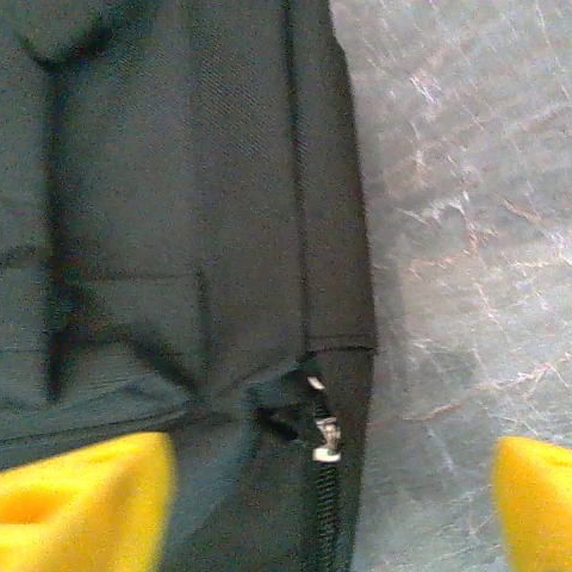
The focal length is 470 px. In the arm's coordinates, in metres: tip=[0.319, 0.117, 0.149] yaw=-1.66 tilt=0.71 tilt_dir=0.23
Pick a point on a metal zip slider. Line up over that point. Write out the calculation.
Metal zip slider: at (324, 434)
Spot straight below the gripper: (405, 413)
Offset right in the picture ~ -0.013 m
Offset up in the picture ~ 0.000 m
Picture right, in the arm's axes = (cos(yaw), sin(yaw)) = (cos(-1.66), sin(-1.66)) = (-0.089, -0.996)
Picture up, in the arm's axes = (-sin(yaw), cos(yaw)) = (0.996, -0.089)
Move = offset right * picture right + offset up * picture up = -0.013 * (-0.089, -0.996) + 0.000 * (0.996, -0.089) = (0.001, 0.013) m
Goal = tip + move = (0.319, 0.117) + (0.001, 0.013) = (0.320, 0.130) m
Length of the move = sqrt(0.001**2 + 0.013**2) = 0.013 m
Lined up before the move (within 0.02 m)? 0.013 < 0.02, so yes
